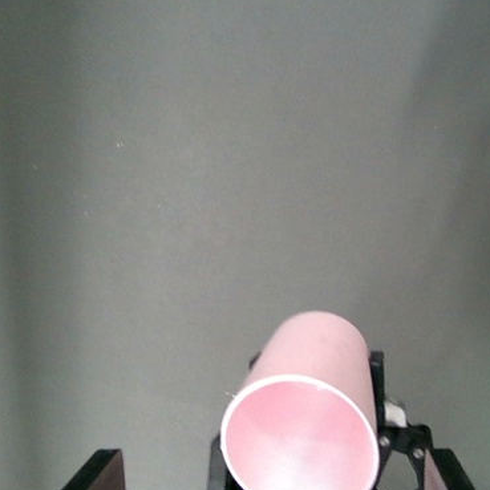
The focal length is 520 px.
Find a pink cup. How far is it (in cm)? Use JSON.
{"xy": [300, 449], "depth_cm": 25.8}
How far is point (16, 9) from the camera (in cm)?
50.8
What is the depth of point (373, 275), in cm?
65.8
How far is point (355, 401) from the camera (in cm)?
21.7
